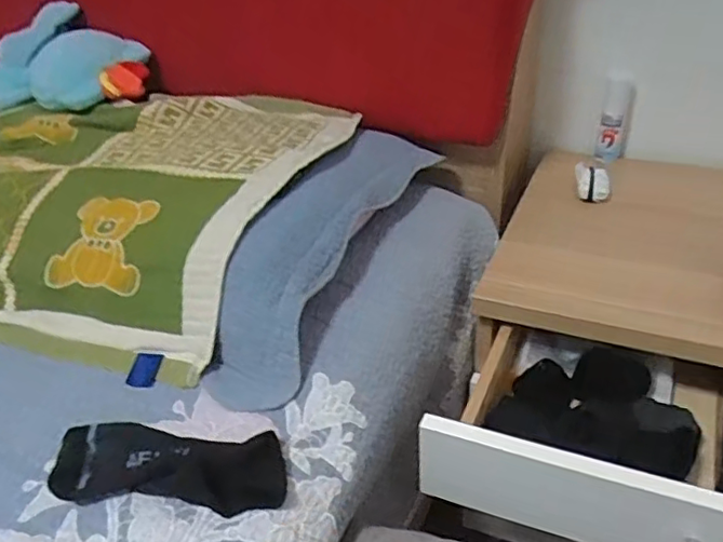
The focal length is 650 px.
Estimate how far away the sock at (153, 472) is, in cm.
52.0
